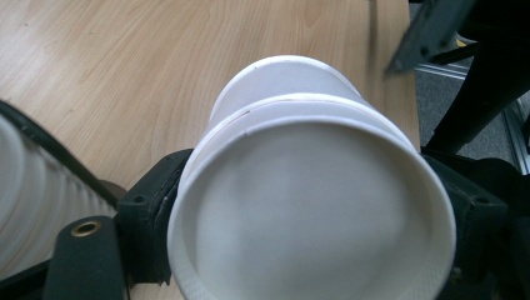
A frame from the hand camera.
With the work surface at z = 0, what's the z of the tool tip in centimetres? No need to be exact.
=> The tips are 12 cm up.
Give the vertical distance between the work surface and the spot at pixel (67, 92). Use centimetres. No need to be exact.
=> Its height is 0 cm.
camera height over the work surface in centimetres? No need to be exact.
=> It's 23 cm up.
